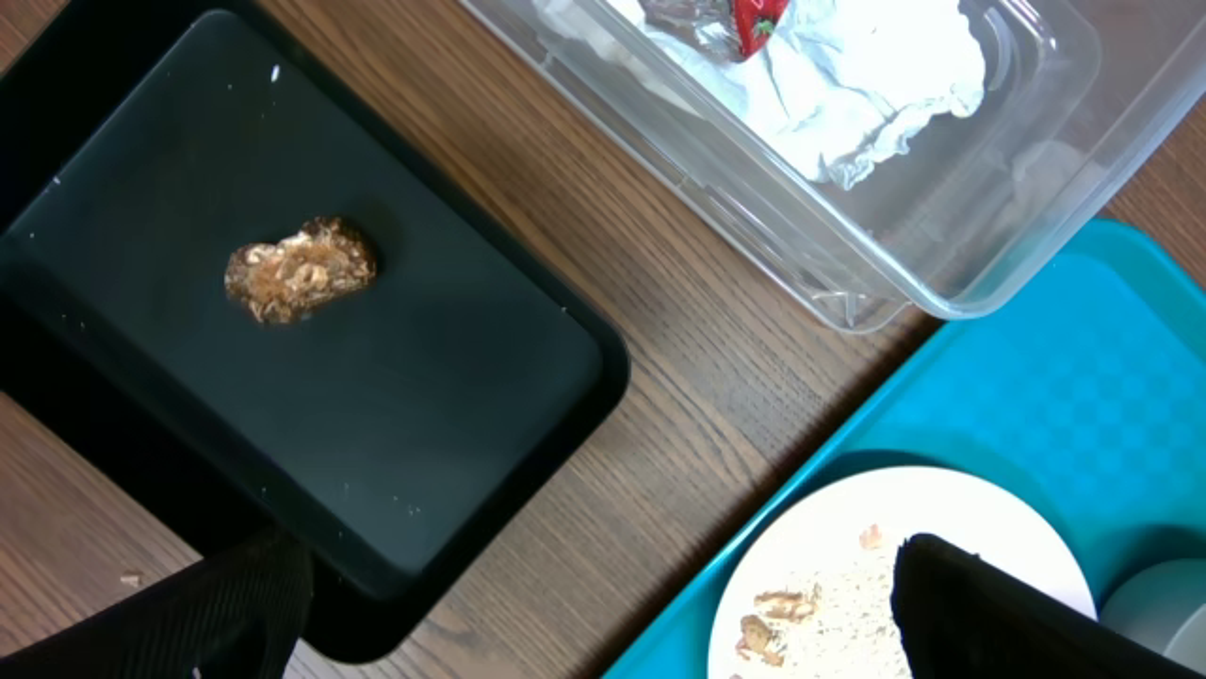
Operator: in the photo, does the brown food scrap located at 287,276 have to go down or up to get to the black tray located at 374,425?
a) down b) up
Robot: a
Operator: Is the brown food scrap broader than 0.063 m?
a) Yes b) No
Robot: b
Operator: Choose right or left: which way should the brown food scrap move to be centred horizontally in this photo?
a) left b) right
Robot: b
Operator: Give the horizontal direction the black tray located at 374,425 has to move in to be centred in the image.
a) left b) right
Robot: b
